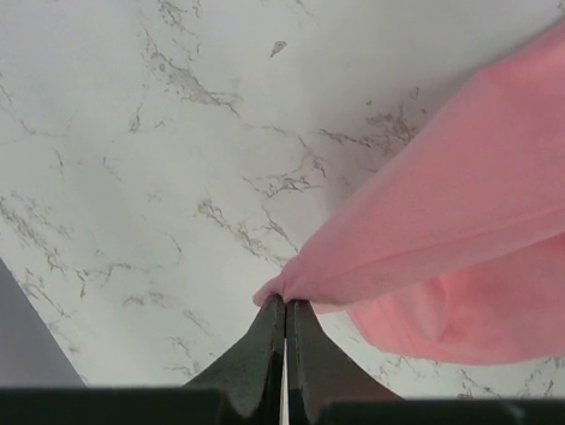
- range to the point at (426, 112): 0.27 m.
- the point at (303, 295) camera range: 0.14 m.
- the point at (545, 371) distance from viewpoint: 0.28 m.
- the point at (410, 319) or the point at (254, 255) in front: The point at (410, 319).
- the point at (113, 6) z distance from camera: 0.31 m.
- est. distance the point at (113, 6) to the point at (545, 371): 0.35 m.
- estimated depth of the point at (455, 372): 0.30 m.
